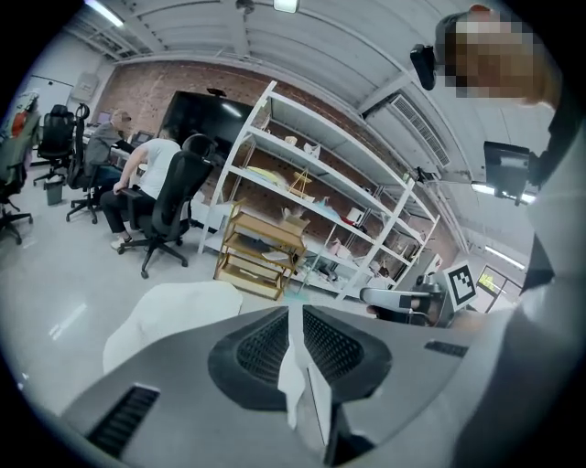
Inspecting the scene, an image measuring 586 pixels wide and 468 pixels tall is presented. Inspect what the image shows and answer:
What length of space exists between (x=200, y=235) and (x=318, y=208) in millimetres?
1587

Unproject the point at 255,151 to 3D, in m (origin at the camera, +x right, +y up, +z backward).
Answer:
(-0.516, 1.115, -1.621)

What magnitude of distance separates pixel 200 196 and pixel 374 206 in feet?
7.781

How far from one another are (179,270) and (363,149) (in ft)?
7.065

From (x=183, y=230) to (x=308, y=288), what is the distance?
1.589m

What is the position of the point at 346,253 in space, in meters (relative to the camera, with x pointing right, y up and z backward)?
(0.651, -0.226, -1.650)

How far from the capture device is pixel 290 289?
1.625 m

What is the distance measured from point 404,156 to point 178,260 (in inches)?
130.44

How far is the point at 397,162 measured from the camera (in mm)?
1853

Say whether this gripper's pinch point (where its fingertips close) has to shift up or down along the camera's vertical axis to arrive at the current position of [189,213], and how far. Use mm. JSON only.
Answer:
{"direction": "up", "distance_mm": 246}

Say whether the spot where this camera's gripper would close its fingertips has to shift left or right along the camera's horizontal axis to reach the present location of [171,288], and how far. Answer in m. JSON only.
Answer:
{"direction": "left", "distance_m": 0.426}

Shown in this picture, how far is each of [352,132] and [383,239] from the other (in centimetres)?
160.7

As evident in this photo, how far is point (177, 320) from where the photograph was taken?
342 mm

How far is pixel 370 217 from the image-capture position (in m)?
2.103

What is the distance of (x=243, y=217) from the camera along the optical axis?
3.778ft

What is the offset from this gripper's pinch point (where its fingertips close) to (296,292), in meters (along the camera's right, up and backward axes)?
(0.016, -0.644, -1.517)

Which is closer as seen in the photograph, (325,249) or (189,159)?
(189,159)

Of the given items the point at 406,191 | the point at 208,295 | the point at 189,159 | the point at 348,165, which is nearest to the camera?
the point at 208,295

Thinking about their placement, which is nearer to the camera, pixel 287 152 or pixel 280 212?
pixel 287 152

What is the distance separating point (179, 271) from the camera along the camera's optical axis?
1.020 metres

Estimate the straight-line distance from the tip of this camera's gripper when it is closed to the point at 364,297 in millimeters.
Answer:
155

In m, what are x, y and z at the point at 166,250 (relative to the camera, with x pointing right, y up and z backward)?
(-1.193, -0.144, -1.013)

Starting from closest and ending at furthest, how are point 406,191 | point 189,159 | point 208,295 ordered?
point 208,295 → point 189,159 → point 406,191

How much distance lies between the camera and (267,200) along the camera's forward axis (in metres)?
1.874

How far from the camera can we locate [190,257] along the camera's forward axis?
1247 mm

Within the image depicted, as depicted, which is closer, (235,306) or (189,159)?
(235,306)

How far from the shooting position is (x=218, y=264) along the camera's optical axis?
3.700ft
